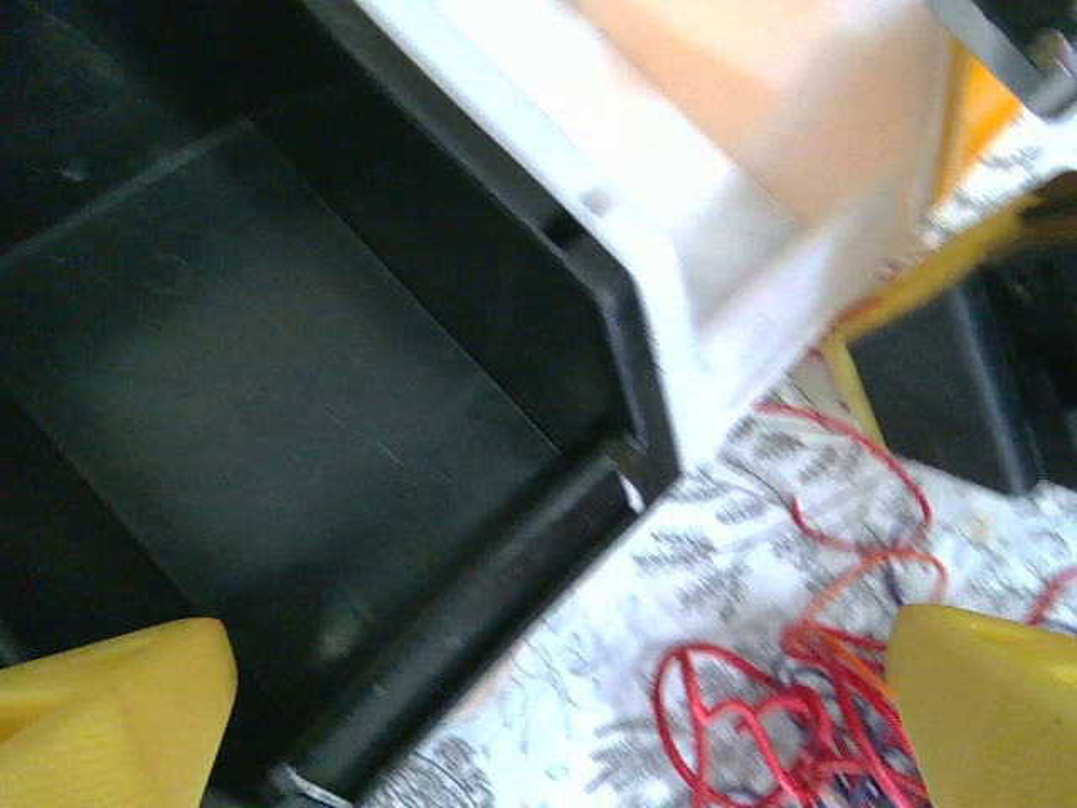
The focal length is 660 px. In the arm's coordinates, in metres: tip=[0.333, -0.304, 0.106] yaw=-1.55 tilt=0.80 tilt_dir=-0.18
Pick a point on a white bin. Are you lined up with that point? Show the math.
White bin: at (739, 219)
Where the gripper would land, going straight down: (506, 639)
Gap right in the picture ~ 0.084 m
Gap up in the picture ~ 0.134 m
Picture right, in the arm's axes = (cos(yaw), sin(yaw)) = (cos(-1.55), sin(-1.55)) = (0.021, -1.000)
Picture up, in the arm's axes = (-sin(yaw), cos(yaw)) = (1.000, 0.021)
Move = gap right * picture right + gap up * picture up = 0.084 * (0.021, -1.000) + 0.134 * (1.000, 0.021) = (0.136, -0.081) m
New position = tip + move = (0.333, -0.304) + (0.136, -0.081) = (0.469, -0.385) m
Length of the move = sqrt(0.136**2 + (-0.081)**2) = 0.158 m
Lined up (within 0.02 m)? 0.158 >= 0.02, so no
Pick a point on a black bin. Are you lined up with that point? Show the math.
Black bin: at (303, 388)
Where the gripper would land, going straight down: (506, 639)
Gap right in the picture ~ -0.054 m
Gap up in the picture ~ 0.066 m
Picture right, in the arm's axes = (cos(yaw), sin(yaw)) = (cos(-1.55), sin(-1.55)) = (0.021, -1.000)
Picture up, in the arm's axes = (-sin(yaw), cos(yaw)) = (1.000, 0.021)
Move = gap right * picture right + gap up * picture up = -0.054 * (0.021, -1.000) + 0.066 * (1.000, 0.021) = (0.065, 0.055) m
New position = tip + move = (0.333, -0.304) + (0.065, 0.055) = (0.398, -0.249) m
Length of the move = sqrt(0.065**2 + 0.055**2) = 0.085 m
Lined up (within 0.02 m)? 0.085 >= 0.02, so no
